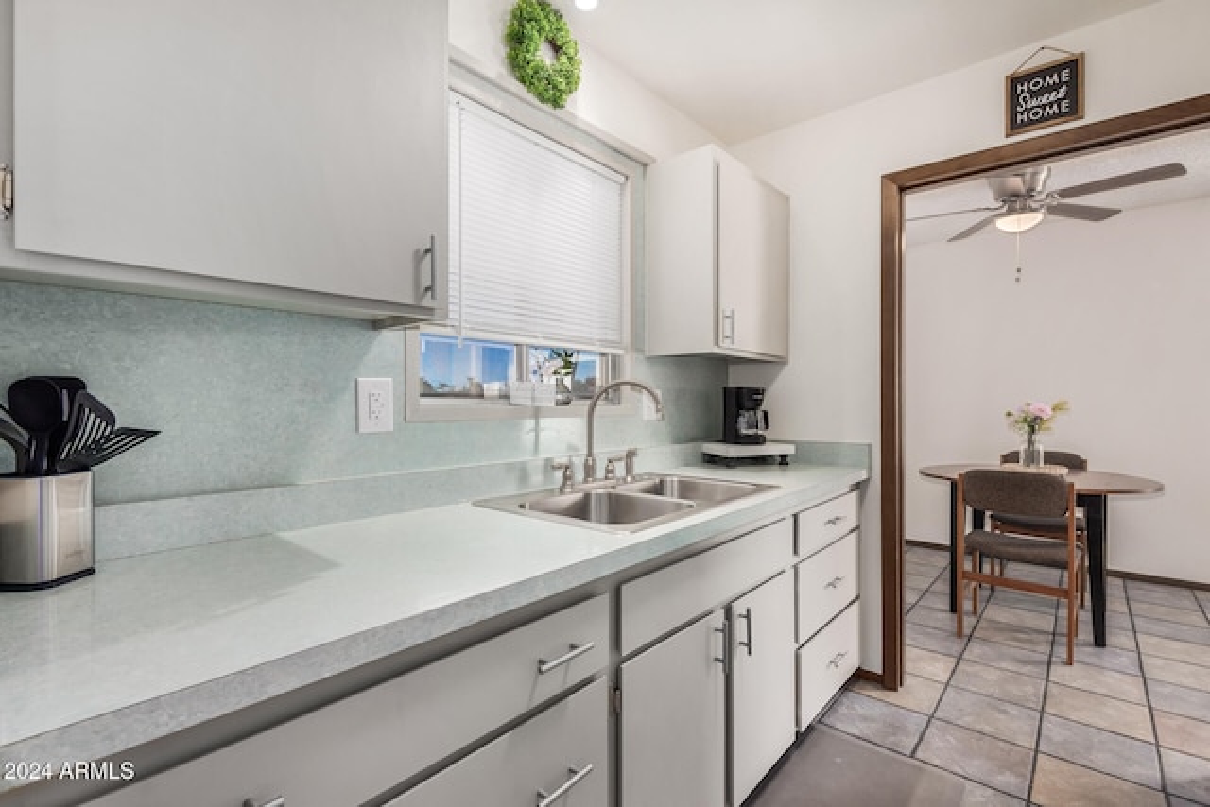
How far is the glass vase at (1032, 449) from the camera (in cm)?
340.7
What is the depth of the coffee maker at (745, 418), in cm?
250.8
